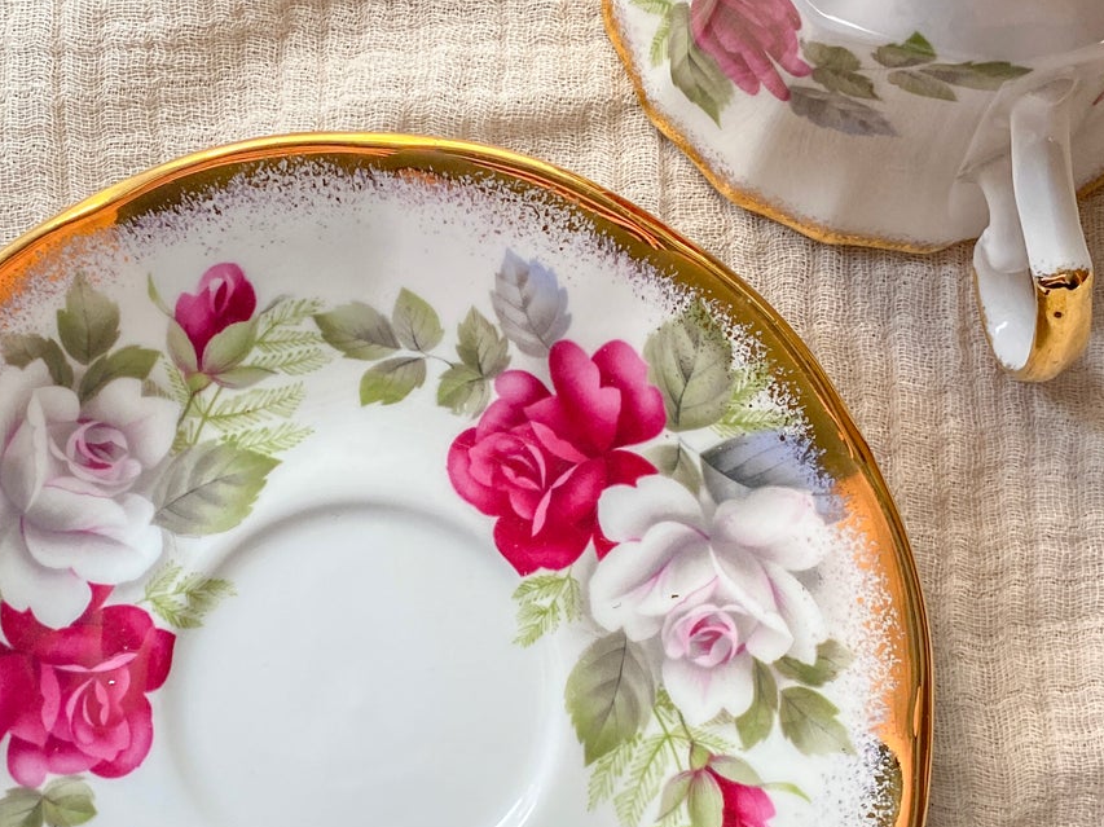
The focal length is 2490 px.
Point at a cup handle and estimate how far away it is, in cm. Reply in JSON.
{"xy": [1033, 245], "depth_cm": 28.3}
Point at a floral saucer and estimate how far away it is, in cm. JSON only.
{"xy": [357, 705], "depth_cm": 31.6}
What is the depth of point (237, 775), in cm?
31.8
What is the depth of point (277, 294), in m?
0.317
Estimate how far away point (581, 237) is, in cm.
30.7
